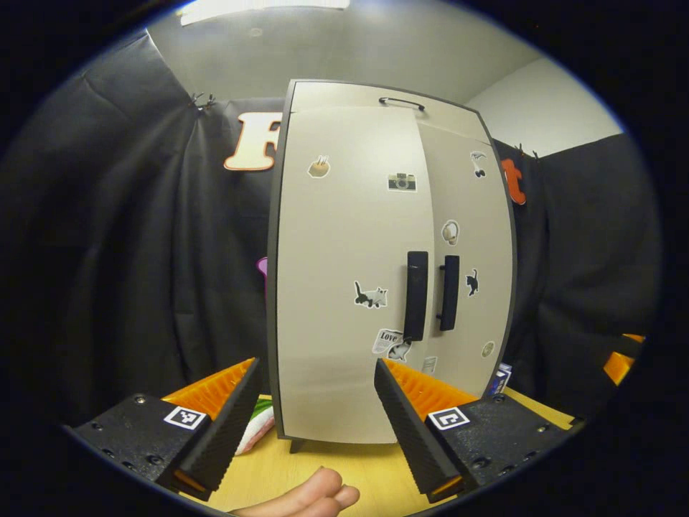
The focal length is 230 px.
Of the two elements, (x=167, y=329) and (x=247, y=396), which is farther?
(x=167, y=329)

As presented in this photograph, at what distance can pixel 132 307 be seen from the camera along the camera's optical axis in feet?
1.26

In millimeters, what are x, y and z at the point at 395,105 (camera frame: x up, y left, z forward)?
(416, -137, 427)

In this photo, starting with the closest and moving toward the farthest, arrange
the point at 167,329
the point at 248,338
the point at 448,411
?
the point at 448,411 < the point at 167,329 < the point at 248,338

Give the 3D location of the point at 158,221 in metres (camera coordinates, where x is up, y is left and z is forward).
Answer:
(0.127, 0.533, 0.496)

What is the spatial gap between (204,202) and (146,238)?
0.26m

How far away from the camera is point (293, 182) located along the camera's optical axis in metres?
0.35

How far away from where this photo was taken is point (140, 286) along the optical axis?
1.389 ft

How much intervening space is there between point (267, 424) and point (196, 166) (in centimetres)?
96.7

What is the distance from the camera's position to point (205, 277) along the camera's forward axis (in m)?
0.65

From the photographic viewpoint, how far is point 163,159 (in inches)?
19.08

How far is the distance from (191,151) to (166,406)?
906 mm

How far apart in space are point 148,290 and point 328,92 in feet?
2.44

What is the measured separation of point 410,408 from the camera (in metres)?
0.08

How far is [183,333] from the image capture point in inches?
21.99

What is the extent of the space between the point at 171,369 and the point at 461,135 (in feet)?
3.53

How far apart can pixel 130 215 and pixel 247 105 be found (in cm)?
66.9

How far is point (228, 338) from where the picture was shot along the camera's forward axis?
0.67 meters

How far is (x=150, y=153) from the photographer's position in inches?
16.21

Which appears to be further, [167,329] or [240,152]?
[240,152]

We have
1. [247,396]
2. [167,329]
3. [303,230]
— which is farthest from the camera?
[167,329]

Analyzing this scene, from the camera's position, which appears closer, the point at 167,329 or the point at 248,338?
the point at 167,329

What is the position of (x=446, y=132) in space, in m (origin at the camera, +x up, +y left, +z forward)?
(0.323, -0.243, 0.413)
